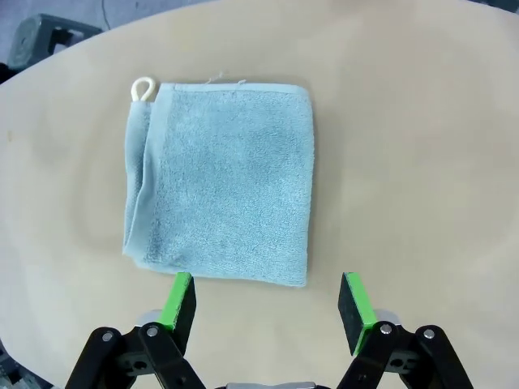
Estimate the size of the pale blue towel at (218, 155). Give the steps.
Physical size ≈ 18.7 cm
Opposite edges: (211, 276), (223, 84)
Apparent size = √((223 - 211)² + (276 - 84)²) = 192 px
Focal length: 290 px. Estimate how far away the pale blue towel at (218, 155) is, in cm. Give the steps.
Depth = focal length · physical size / apparent size = 290 · 18.7 / 192 = 28.2 cm
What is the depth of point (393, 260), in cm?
25.2
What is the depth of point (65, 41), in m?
1.188
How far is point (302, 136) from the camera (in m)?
0.249
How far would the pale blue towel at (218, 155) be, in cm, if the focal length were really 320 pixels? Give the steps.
Depth = focal length · physical size / apparent size = 320 · 18.7 / 192 = 31.2 cm
